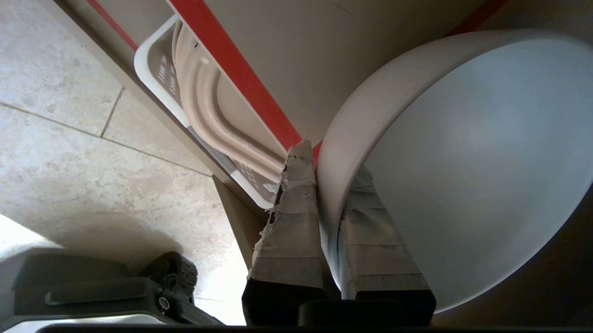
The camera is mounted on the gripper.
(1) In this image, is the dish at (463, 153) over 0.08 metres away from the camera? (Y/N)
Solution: Y
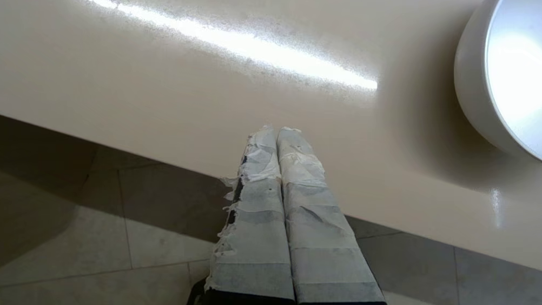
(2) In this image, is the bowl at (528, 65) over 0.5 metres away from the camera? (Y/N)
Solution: N
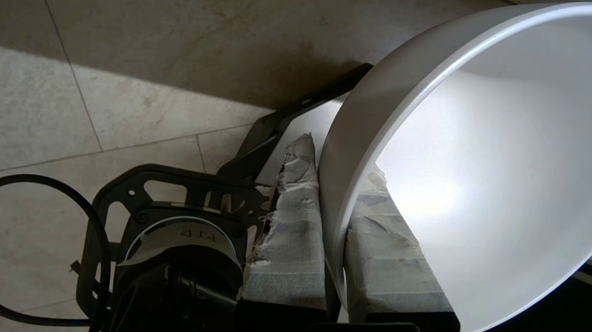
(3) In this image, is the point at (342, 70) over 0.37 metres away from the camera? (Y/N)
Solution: Y
